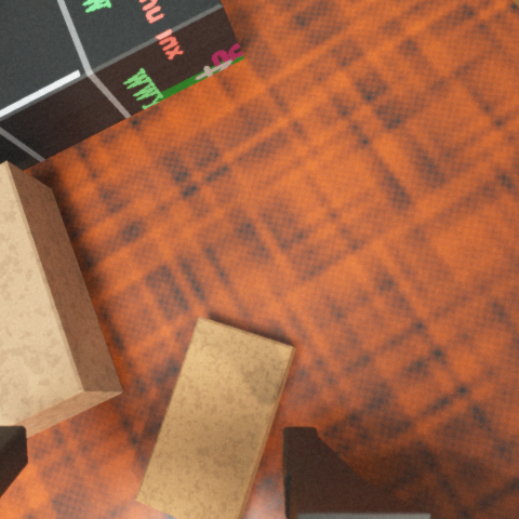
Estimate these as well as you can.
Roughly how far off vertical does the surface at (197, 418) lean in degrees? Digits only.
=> 90
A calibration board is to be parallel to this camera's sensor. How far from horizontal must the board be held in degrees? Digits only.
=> 17
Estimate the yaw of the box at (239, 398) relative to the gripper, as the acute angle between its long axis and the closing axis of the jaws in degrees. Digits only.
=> 72
